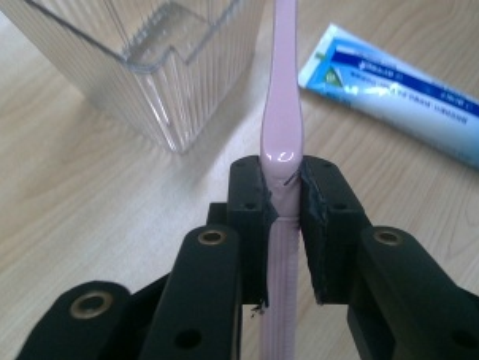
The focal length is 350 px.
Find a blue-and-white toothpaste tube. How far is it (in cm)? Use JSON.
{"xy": [351, 72], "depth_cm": 23.6}
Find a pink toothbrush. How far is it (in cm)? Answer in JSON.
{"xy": [283, 122], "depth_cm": 9.2}
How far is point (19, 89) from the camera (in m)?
0.23
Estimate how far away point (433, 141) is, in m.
0.23
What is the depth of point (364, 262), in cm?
7.4
